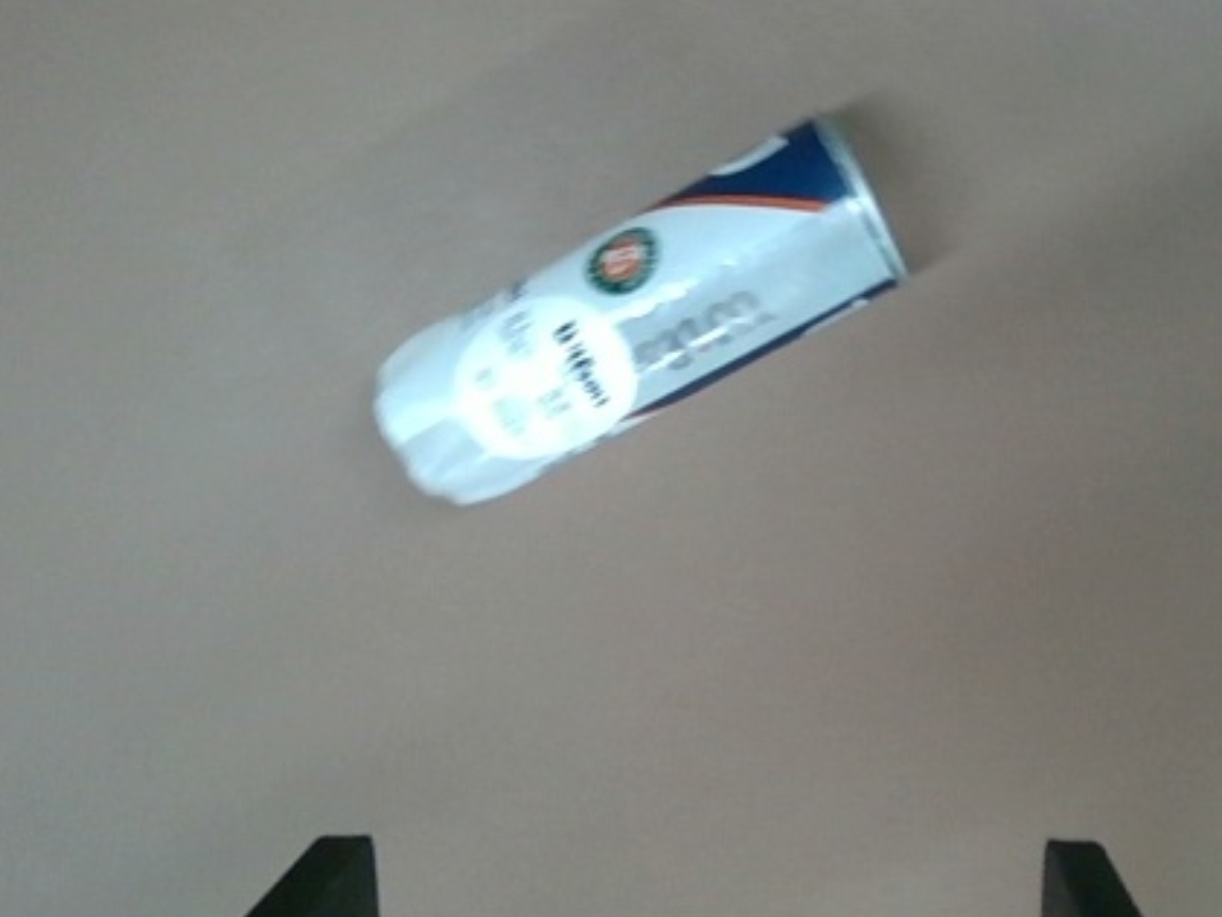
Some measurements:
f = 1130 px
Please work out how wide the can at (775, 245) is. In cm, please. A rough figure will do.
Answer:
roughly 7 centimetres
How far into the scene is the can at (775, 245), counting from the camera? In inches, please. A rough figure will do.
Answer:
16 inches or so.
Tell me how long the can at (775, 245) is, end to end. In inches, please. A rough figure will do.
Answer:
Maybe 8 inches.
